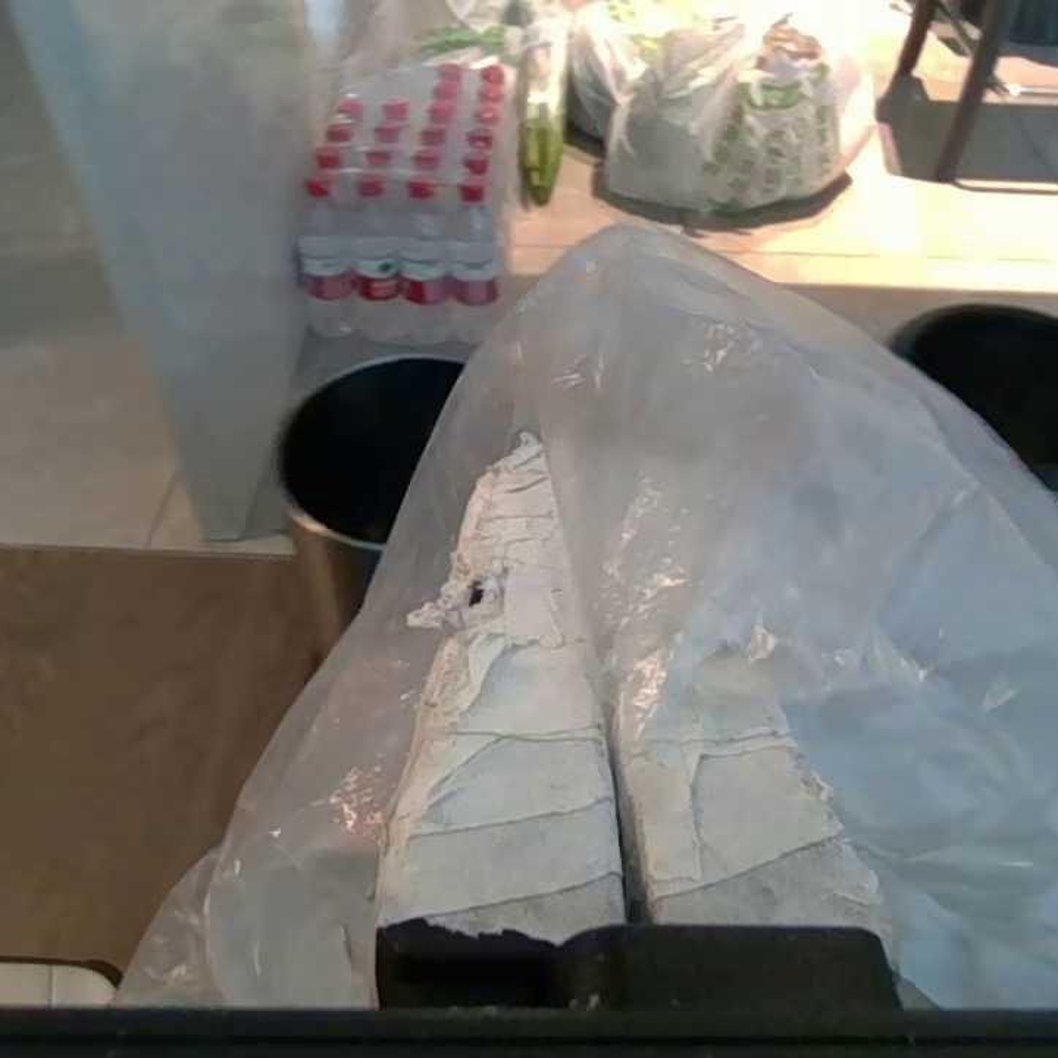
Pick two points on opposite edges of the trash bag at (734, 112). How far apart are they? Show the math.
Actual span ≈ 38.3 cm
Edge pixels: (608, 139), (869, 84)
Span in the image = sqrt((869 - 608)^2 + (139 - 84)^2) = 267 px
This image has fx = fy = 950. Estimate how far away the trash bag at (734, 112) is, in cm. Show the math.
Depth = focal length * actual span / span in the image = 950 * 38.3 / 267 = 136.3 cm
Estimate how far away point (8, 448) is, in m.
1.111
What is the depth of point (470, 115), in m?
1.234
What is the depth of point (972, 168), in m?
1.554
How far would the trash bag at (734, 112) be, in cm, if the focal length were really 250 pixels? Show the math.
Depth = focal length * actual span / span in the image = 250 * 38.3 / 267 = 35.9 cm
